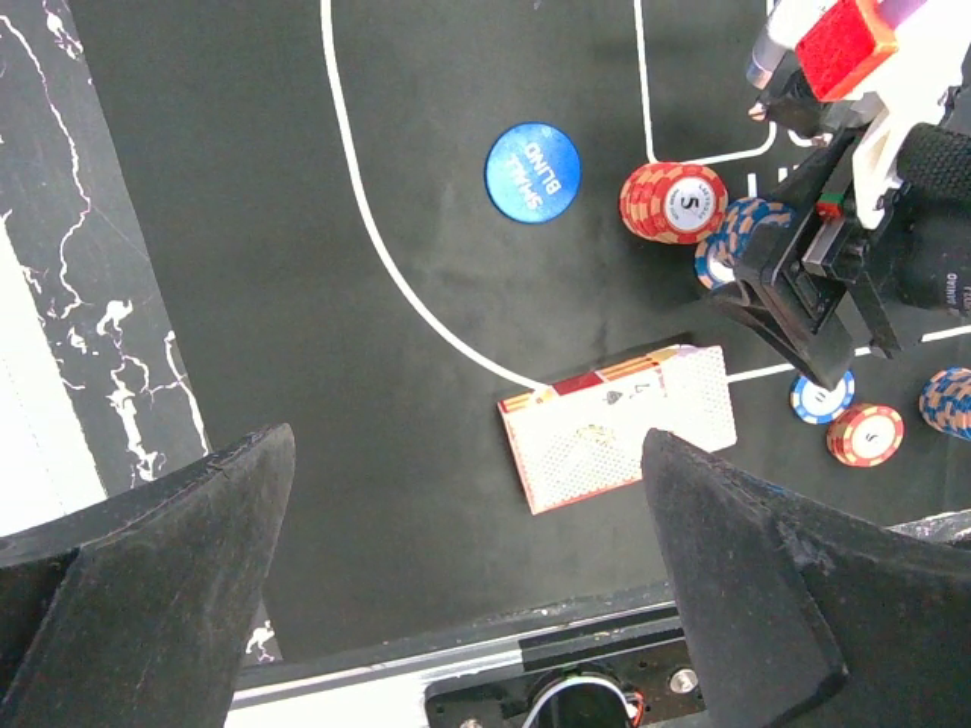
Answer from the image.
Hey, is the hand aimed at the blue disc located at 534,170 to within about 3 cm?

Nope.

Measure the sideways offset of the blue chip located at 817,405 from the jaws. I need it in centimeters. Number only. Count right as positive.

+21.2

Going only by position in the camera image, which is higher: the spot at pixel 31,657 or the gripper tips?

The gripper tips.

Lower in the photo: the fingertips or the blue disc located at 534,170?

The fingertips.

